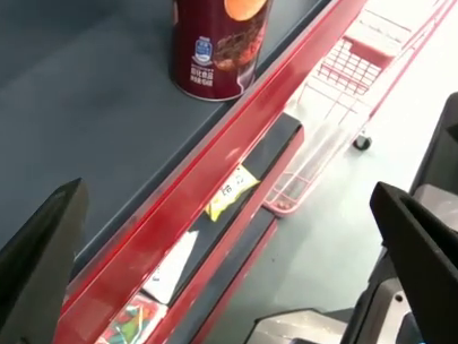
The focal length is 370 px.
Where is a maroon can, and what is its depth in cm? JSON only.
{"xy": [218, 37], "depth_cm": 24.3}
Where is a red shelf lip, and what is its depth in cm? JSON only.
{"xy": [120, 267], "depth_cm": 22.1}
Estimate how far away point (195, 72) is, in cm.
26.6
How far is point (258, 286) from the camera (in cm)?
121.4
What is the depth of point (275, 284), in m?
1.229
